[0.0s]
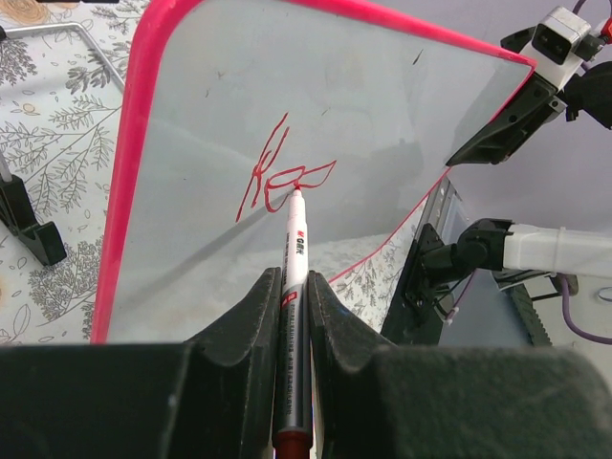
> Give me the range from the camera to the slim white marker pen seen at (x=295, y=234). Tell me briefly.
Somewhere near 16 centimetres.
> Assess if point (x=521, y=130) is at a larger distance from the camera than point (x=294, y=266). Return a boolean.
True
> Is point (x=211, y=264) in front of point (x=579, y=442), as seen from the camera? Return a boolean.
False
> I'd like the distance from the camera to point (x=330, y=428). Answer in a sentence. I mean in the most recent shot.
It's roughly 6 centimetres from the lens.
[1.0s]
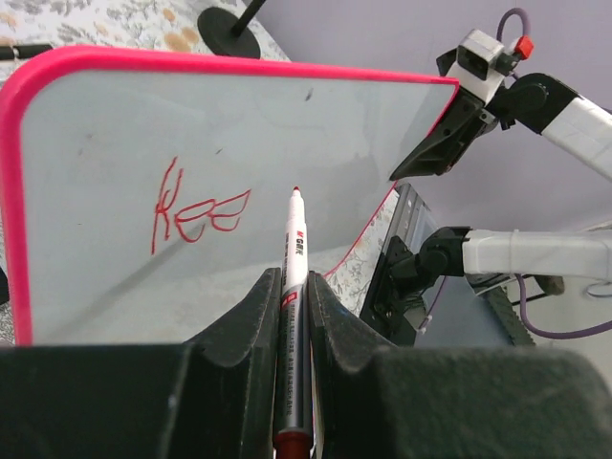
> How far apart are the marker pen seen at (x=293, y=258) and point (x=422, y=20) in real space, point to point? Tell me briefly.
Around 69 centimetres.
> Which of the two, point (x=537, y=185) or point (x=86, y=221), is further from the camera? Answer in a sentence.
Point (x=537, y=185) is more distant.
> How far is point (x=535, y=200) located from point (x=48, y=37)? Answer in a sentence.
My estimate is 88 centimetres.
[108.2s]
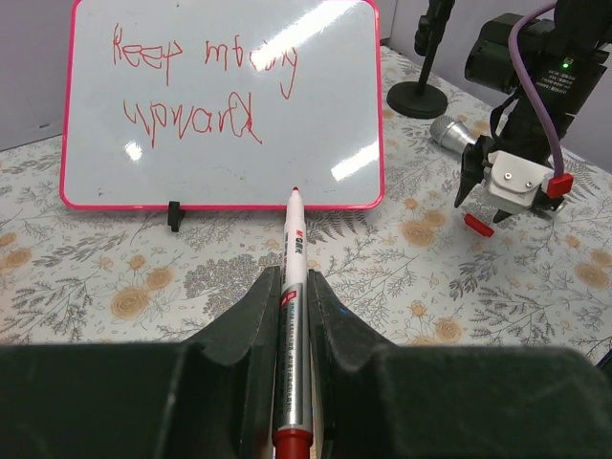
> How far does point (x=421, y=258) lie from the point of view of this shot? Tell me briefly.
Looks like 47 centimetres.
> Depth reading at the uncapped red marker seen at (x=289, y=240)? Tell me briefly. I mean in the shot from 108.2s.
Estimated at 16 centimetres.
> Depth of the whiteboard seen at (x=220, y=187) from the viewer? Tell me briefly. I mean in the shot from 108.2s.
Roughly 48 centimetres.
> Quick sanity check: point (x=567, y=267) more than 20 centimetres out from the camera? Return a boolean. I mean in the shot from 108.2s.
True
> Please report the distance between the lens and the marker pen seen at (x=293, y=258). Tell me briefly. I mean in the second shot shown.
Looks like 15 centimetres.
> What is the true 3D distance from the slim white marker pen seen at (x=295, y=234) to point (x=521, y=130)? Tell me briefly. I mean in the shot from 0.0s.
Around 38 centimetres.
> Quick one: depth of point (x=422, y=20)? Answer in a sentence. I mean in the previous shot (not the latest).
I'd estimate 66 centimetres.
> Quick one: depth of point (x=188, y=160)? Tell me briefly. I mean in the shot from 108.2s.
Roughly 49 centimetres from the viewpoint.
